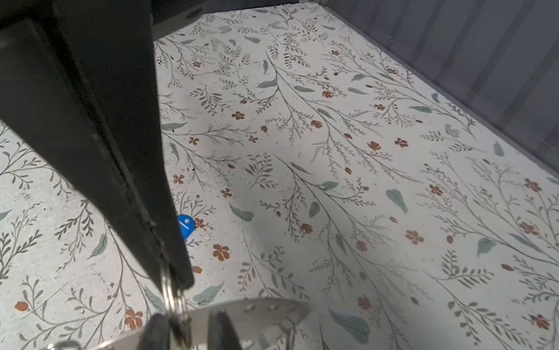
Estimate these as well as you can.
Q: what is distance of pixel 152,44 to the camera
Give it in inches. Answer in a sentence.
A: Relative to the camera, pixel 152,44 sits at a depth of 3.2in.
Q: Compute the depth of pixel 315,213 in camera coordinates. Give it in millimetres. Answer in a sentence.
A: From the viewpoint of this photo, pixel 315,213 is 421mm away.
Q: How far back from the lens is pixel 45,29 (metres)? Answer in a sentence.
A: The z-distance from the camera to pixel 45,29 is 0.074m.
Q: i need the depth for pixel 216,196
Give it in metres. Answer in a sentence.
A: Measured from the camera, pixel 216,196 is 0.402m away.
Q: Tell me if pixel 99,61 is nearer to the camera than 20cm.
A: Yes.
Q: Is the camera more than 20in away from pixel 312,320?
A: No.
